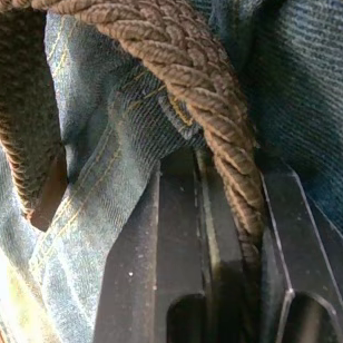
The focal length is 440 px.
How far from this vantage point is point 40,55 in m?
0.111

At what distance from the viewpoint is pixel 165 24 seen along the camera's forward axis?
6.6cm

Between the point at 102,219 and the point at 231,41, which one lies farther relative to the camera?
the point at 102,219

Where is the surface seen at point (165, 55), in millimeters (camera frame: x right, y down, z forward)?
(-1, -17, 64)

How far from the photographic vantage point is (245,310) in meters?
0.064

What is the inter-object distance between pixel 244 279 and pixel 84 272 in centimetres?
13.8

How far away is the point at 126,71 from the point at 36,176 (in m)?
0.051

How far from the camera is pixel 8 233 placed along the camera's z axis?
260 millimetres

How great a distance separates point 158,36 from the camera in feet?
0.211

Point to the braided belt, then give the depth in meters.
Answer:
(150,10), 0.066 meters

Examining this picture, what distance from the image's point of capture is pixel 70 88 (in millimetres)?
150

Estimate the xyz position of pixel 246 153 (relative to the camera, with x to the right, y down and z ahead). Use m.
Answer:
(0.011, -0.003, 0.066)

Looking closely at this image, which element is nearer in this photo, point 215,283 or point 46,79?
point 215,283

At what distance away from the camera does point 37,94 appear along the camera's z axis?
12.1 cm

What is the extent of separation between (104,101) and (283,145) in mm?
65

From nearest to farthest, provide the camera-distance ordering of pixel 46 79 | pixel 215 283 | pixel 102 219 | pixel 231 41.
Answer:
pixel 215 283 < pixel 231 41 < pixel 46 79 < pixel 102 219

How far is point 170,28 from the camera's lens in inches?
2.58

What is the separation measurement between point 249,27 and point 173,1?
0.059ft
